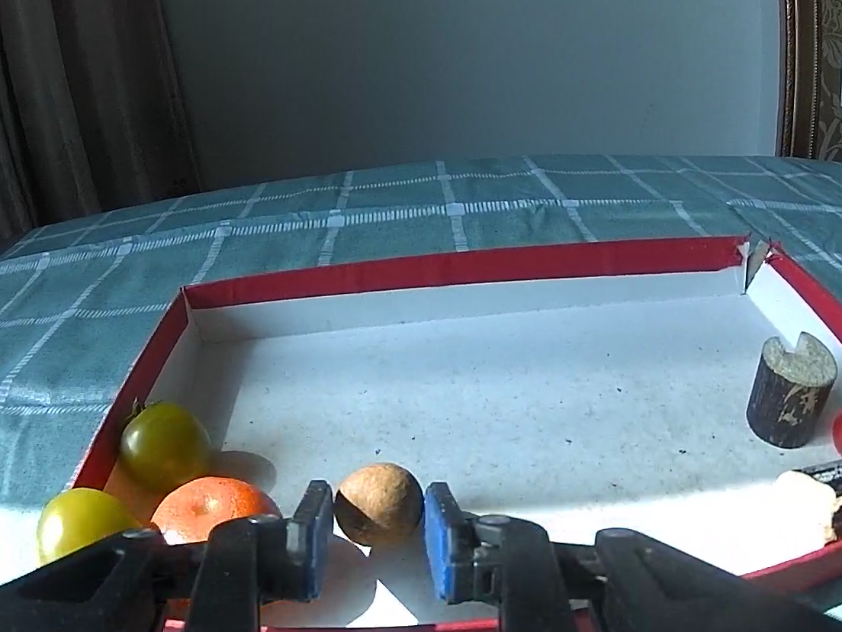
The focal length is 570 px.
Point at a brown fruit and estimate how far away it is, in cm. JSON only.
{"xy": [379, 502], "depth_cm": 14.7}
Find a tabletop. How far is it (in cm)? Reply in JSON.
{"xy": [472, 198], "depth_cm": 44.3}
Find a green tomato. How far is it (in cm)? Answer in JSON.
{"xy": [164, 444], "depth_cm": 18.6}
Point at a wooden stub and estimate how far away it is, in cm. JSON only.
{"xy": [792, 398], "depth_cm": 17.2}
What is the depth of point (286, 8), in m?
0.965
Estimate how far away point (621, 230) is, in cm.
36.6
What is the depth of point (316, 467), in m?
0.208
